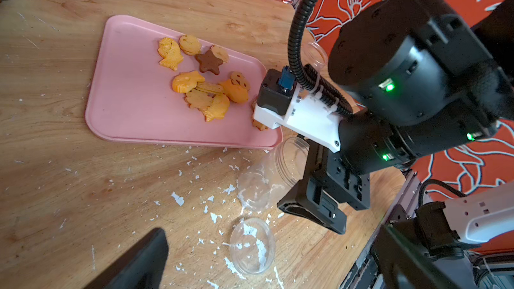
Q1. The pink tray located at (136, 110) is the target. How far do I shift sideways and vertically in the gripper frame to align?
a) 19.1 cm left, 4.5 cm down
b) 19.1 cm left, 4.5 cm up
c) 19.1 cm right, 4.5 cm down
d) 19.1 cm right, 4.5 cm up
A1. a)

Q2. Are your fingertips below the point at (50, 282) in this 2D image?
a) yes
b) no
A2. b)

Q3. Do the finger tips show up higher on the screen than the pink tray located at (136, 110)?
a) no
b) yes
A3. a)

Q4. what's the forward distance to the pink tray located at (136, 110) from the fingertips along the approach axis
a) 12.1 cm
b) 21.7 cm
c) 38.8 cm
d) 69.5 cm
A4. b)

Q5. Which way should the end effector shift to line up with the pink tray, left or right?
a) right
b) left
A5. b)

